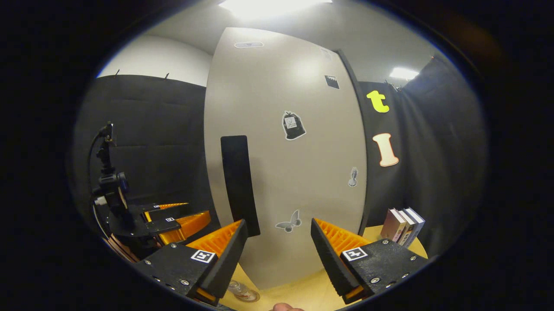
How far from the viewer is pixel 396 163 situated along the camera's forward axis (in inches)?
29.86

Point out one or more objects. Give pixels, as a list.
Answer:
- bottle [243,293]

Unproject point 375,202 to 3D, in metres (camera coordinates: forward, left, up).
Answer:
(0.772, -0.695, -0.354)

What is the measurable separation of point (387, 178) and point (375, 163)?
0.526 feet

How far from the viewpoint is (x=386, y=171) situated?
78.2 centimetres

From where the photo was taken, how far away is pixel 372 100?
0.90 m

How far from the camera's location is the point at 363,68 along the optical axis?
0.97 m

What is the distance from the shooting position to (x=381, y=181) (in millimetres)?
785

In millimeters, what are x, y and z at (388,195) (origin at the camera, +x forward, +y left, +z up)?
(743, -801, -300)

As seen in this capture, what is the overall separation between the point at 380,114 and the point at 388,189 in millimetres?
680

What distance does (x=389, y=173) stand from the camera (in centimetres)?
76.8

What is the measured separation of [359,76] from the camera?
969 mm

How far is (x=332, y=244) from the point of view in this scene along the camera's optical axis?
0.09m

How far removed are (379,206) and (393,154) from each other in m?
0.45
